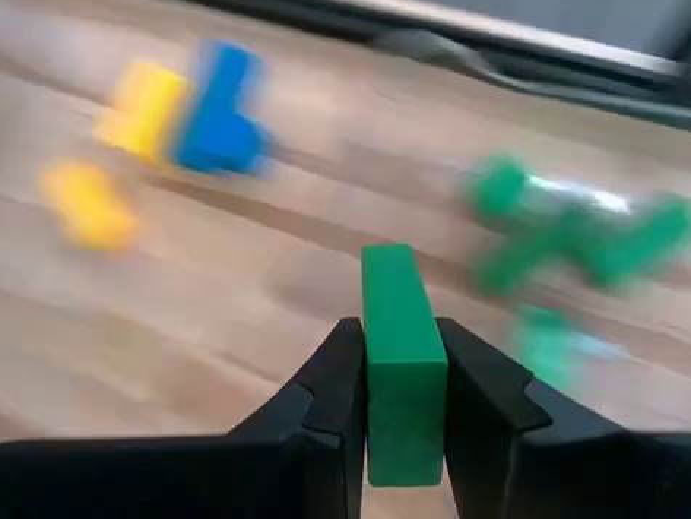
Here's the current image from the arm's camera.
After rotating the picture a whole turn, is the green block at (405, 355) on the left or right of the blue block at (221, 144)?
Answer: right
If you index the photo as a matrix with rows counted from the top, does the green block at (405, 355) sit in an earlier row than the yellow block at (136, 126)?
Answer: no
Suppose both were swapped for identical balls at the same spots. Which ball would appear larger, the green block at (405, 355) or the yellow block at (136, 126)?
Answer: the green block
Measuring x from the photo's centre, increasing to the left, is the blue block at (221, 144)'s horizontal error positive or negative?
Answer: positive
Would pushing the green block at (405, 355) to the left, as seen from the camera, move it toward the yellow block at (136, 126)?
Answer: yes
